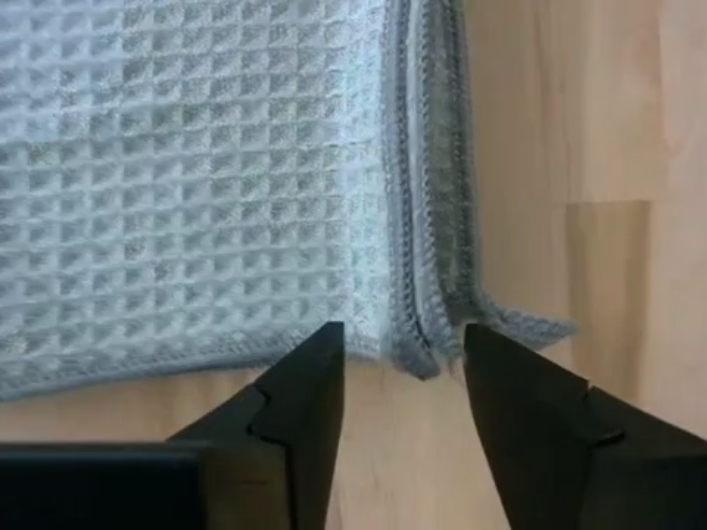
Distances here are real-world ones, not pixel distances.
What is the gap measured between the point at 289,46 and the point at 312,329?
0.260ft

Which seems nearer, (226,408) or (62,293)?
(226,408)

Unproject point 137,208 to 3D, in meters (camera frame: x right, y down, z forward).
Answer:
(-0.058, -0.015, 0.130)

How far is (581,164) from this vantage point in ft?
0.556

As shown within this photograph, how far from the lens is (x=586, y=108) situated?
169 millimetres

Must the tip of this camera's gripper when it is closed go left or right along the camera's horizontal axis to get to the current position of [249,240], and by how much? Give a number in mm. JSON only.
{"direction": "left", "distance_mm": 41}

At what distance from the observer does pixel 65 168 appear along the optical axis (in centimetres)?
12.8

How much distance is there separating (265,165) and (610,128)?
0.411ft

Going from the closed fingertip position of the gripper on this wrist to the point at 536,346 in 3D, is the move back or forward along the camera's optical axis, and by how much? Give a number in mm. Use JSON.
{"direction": "forward", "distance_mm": 38}

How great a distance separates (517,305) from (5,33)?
169mm

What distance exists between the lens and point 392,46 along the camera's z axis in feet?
0.418

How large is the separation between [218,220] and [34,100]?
57 mm

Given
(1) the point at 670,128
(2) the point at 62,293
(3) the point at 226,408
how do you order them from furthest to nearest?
(1) the point at 670,128 → (2) the point at 62,293 → (3) the point at 226,408

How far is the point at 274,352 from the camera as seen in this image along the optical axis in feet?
0.425

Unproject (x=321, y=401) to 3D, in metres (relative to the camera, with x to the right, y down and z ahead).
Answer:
(-0.005, 0.022, 0.077)

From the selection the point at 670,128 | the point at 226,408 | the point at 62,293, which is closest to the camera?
the point at 226,408

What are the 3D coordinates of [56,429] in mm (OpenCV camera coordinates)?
(-83, 46, 134)

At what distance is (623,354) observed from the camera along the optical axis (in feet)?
0.566

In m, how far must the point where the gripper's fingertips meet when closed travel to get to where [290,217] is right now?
0.052

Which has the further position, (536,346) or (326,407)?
(536,346)

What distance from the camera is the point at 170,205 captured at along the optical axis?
5.18 inches

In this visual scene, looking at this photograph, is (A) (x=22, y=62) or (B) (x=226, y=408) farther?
(A) (x=22, y=62)

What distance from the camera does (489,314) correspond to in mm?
140

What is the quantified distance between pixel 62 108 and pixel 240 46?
50mm

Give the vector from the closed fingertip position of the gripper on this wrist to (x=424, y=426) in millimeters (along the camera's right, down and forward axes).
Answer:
(11, 33, 48)

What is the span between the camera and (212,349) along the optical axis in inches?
5.10

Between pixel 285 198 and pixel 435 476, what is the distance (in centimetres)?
10.4
